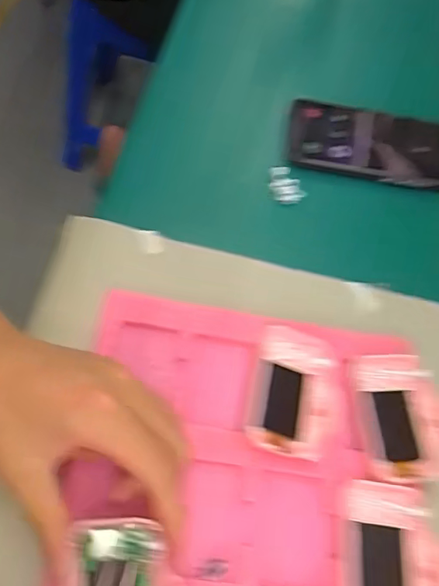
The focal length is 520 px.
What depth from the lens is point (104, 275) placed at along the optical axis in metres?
0.398

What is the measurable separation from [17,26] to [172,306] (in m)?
1.549

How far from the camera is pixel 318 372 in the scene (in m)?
0.363

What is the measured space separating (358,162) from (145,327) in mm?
249

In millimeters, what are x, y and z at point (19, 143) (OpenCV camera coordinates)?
(-609, -454, 1556)

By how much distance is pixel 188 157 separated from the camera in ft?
4.199

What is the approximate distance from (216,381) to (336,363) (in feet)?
0.279

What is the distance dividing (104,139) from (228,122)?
0.294m

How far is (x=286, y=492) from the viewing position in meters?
0.331

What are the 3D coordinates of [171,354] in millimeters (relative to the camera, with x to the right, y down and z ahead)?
(-33, 43, 361)

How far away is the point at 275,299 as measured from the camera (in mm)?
408

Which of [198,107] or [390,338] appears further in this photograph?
[198,107]

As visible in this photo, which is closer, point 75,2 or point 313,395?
point 313,395

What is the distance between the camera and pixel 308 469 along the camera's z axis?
0.339m

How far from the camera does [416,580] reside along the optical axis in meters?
0.313

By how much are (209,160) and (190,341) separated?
37.51 inches

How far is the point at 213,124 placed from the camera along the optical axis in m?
1.198

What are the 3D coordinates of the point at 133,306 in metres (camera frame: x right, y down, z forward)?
(-0.062, 0.010, 0.370)

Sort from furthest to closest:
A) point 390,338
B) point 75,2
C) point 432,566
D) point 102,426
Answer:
point 75,2, point 390,338, point 432,566, point 102,426

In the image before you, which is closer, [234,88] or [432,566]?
[432,566]

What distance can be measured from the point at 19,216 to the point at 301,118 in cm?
128.6

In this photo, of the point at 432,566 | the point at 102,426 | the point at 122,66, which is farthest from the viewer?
the point at 122,66

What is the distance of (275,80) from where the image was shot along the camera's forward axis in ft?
3.559
